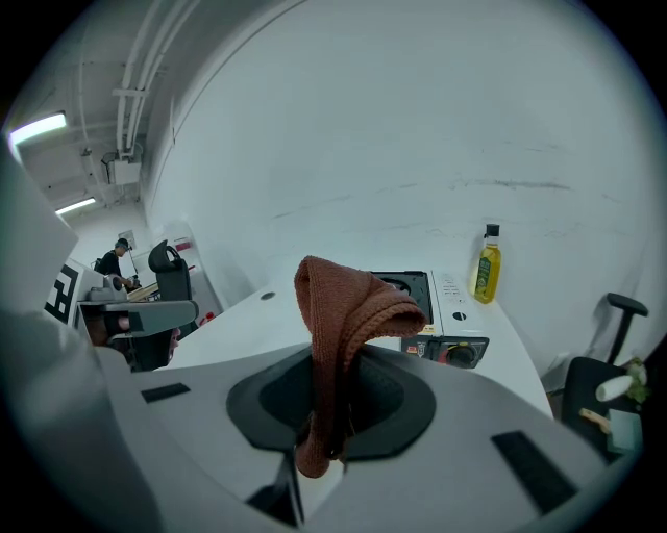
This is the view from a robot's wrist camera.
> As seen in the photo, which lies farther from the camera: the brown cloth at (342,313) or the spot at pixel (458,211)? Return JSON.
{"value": "spot at pixel (458,211)"}
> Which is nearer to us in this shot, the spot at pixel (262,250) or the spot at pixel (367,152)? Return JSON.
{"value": "spot at pixel (367,152)"}
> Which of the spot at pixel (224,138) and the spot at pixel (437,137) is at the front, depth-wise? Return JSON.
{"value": "spot at pixel (437,137)"}
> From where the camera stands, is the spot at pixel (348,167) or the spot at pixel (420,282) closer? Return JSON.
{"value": "spot at pixel (420,282)"}
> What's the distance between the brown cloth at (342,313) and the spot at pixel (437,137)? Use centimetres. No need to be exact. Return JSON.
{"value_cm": 49}
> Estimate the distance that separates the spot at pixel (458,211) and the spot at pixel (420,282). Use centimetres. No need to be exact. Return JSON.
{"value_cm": 22}
